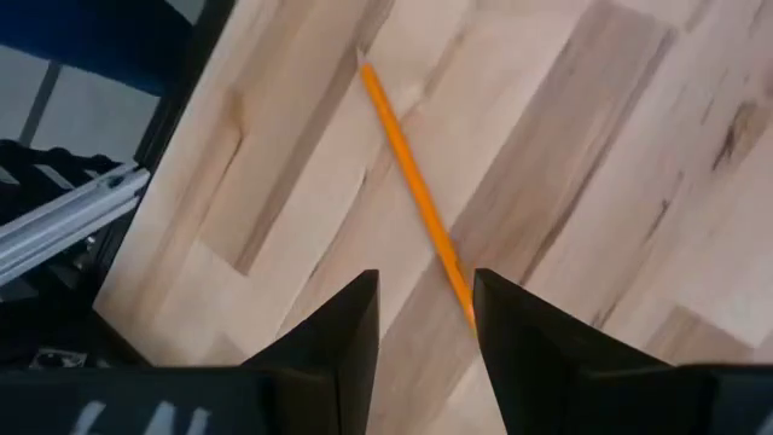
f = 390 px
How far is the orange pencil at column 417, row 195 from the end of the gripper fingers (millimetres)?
Approx. 95 mm
